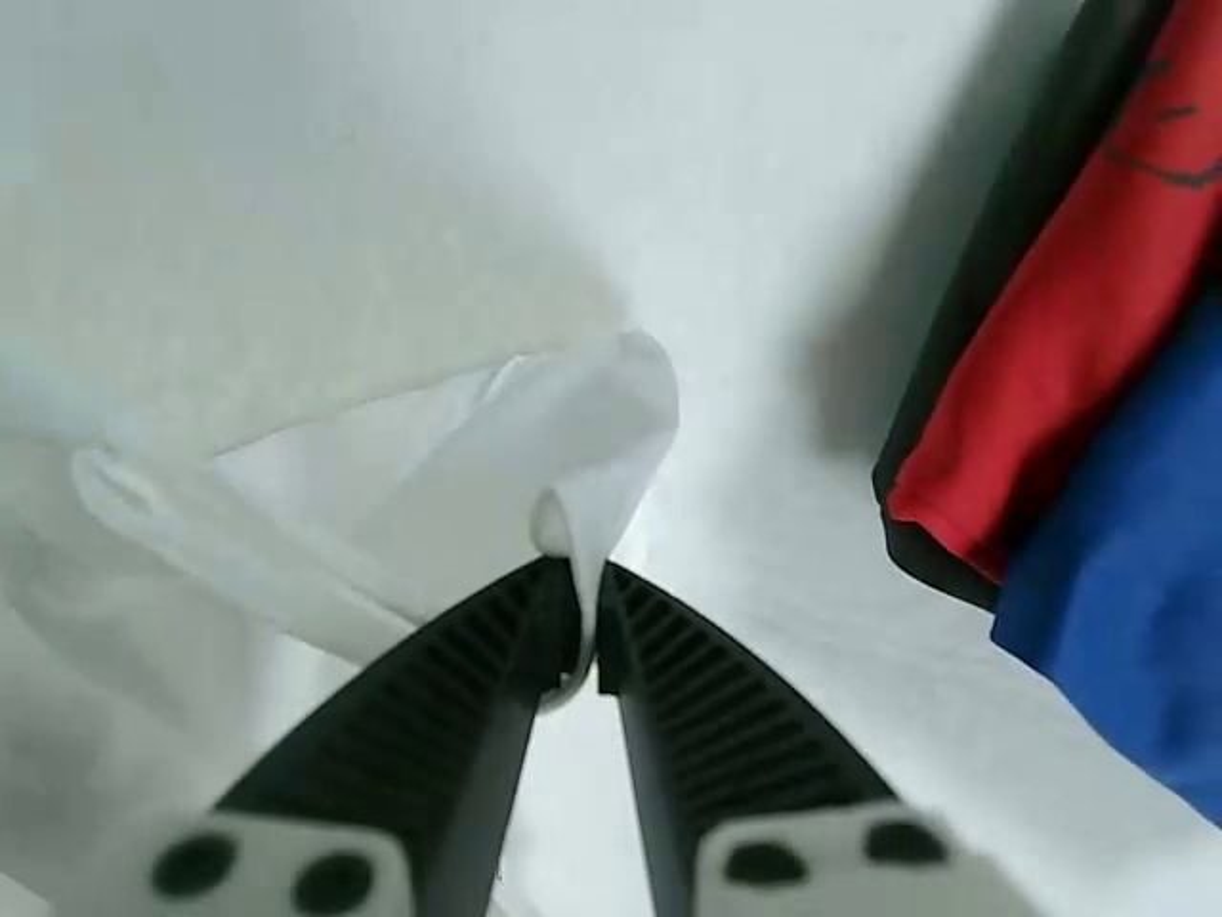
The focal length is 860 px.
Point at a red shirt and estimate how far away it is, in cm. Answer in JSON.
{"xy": [1083, 314], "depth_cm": 17.4}
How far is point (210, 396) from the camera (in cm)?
22.3
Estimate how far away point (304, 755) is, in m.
0.089
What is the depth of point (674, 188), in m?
0.215
